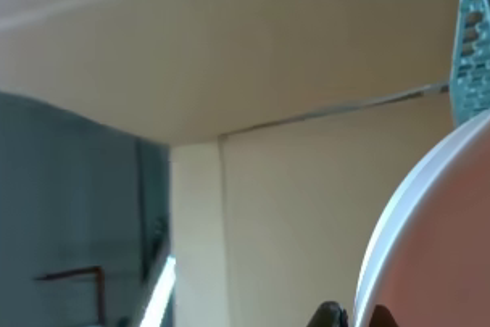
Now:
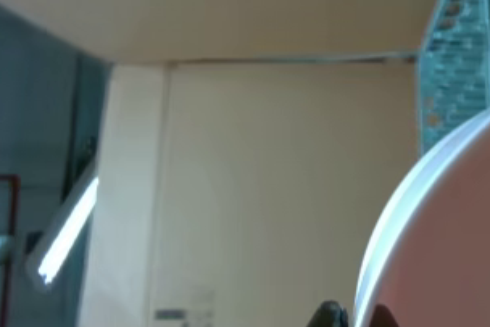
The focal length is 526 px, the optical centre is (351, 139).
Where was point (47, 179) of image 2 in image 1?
[127, 266]
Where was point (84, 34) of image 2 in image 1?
[142, 124]
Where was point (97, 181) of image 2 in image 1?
[173, 258]
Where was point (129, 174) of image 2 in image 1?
[201, 246]
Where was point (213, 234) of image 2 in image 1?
[287, 290]
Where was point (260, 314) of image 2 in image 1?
out of view
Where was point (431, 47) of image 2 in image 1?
[459, 74]
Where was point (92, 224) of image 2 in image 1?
[175, 300]
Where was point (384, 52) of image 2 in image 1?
[417, 88]
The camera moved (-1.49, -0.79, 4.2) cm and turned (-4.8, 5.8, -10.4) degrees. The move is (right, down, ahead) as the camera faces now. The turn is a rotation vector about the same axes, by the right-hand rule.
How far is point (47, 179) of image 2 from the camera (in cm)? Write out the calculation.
Match in image 1: (127, 266)
Lens distortion: small
With the camera's turn undone = (127, 266) rotated by (4.8, -5.8, 10.4) degrees = (48, 177)
Disparity in y = 177 - 179 = -2 px, too small to triangulate
Estimated depth ~ 270.0 cm
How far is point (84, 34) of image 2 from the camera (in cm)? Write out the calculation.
Match in image 1: (142, 124)
Lens distortion: small
With the camera's turn undone = (142, 124) rotated by (4.8, -5.8, 10.4) degrees = (86, 33)
Disparity in x = 86 - 84 = 2 px, too small to triangulate
Estimated depth ~ 96.8 cm
